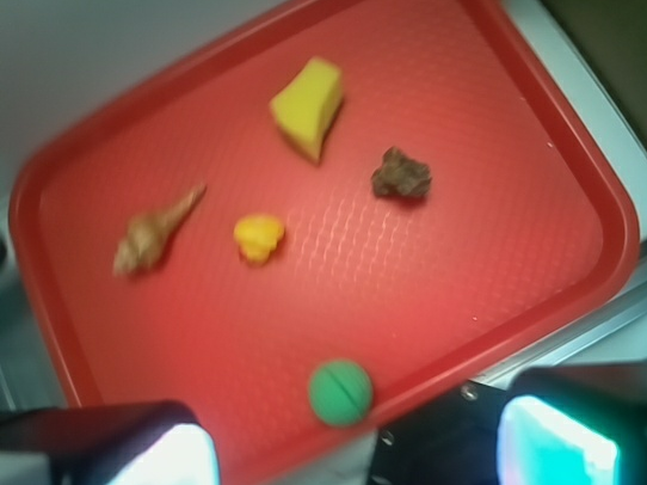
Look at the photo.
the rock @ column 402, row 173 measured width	3.6 cm
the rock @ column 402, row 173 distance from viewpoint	24.4 cm
